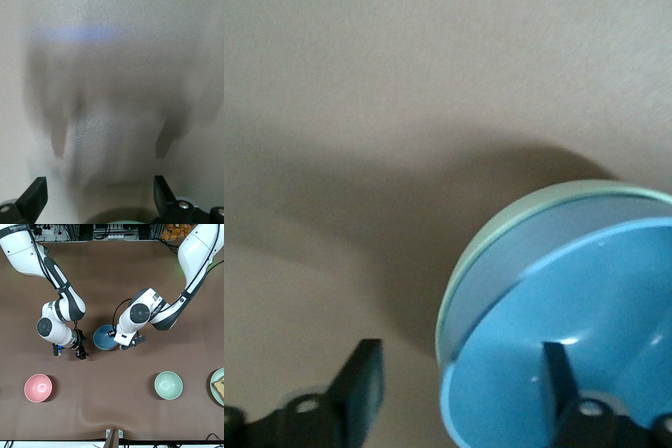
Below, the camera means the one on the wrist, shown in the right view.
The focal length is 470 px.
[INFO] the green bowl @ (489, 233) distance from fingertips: 0.054 m.
